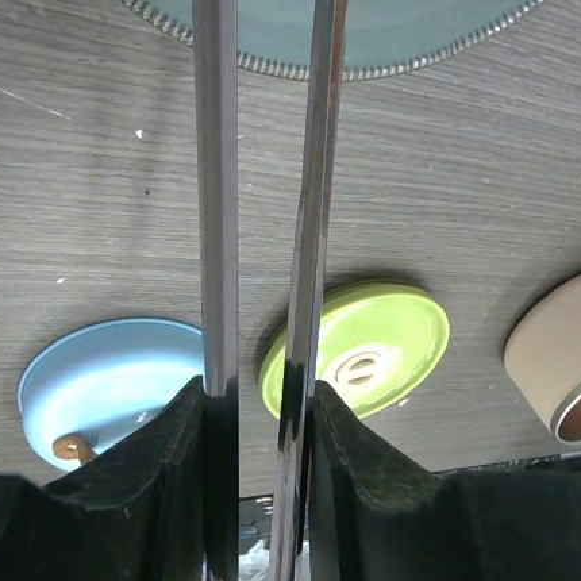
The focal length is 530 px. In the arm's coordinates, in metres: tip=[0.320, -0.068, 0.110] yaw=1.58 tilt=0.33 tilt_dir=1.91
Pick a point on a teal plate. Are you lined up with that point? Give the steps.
Teal plate: at (395, 37)
Going straight down, the gripper lands at: (184, 208)
Error right in the image ≈ 0.070 m
Error up in the image ≈ 0.065 m
Image right, in the arm's axes = (cos(yaw), sin(yaw)) = (cos(1.58), sin(1.58)) = (-0.009, 1.000)
Image up, in the arm's axes = (-sin(yaw), cos(yaw)) = (-1.000, -0.009)
Move = error right × image right + error up × image up = 0.070 × (-0.009, 1.000) + 0.065 × (-1.000, -0.009) = (-0.066, 0.069) m
New position = tip + move = (0.320, -0.068) + (-0.066, 0.069) = (0.254, 0.001) m
Distance to move = √((-0.066)² + 0.069²) = 0.095 m
Lined up (within 0.02 m)? 0.095 ≥ 0.02, so no
